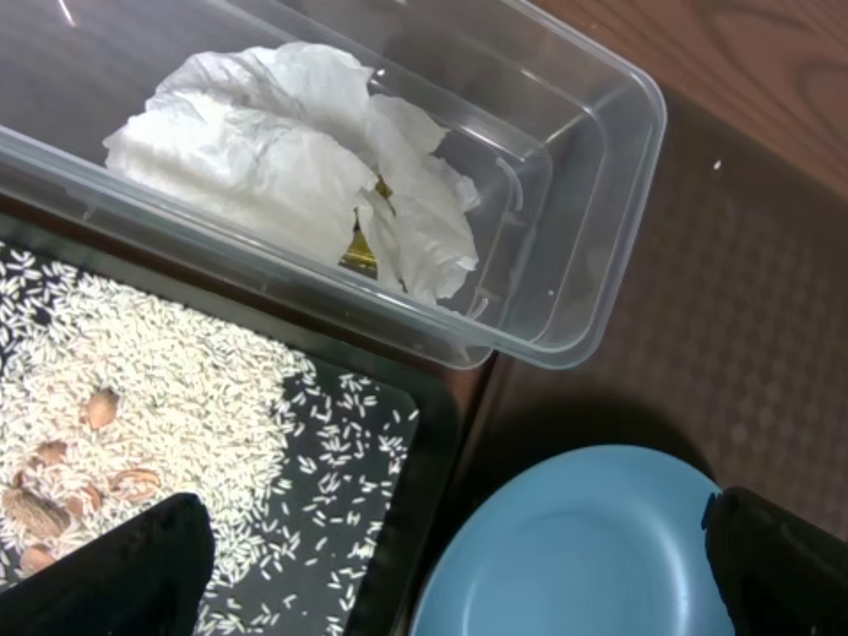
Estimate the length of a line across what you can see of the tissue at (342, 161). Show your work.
True size ≈ 13.7 cm
Edge pixels: (156, 89), (466, 209)
Size in the image = √((466 − 156)² + (209 − 89)²) = 332 px
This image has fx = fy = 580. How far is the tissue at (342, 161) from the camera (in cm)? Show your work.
Depth = focal length × true size ÷ size in the image = 580 × 13.7 ÷ 332 = 23.9 cm
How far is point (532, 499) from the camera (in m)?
0.296
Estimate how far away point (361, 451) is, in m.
0.289
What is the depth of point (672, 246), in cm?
36.1
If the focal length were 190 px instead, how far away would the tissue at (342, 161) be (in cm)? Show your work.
Depth = focal length × true size ÷ size in the image = 190 × 13.7 ÷ 332 = 7.8 cm
